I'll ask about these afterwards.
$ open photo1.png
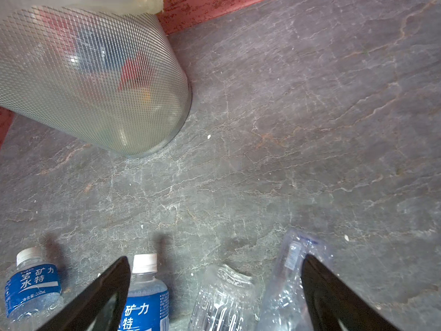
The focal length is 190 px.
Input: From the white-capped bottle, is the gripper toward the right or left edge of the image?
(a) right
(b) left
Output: a
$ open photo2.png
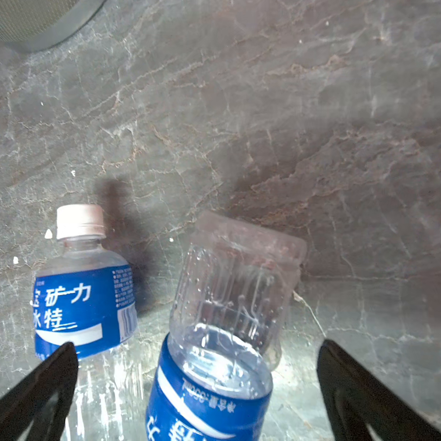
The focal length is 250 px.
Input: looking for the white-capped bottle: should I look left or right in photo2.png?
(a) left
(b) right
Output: a
